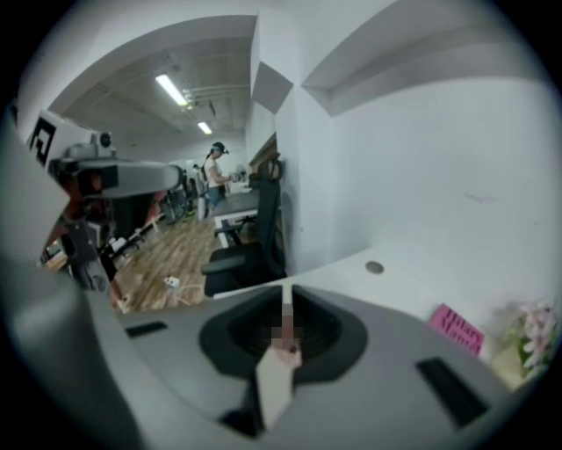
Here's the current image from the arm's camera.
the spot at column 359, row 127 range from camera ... 415 millimetres
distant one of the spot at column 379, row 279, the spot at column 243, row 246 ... the spot at column 243, row 246
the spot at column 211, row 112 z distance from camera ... 2719 millimetres
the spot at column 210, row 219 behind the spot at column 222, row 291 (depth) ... 2647 millimetres
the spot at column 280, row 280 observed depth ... 393 millimetres
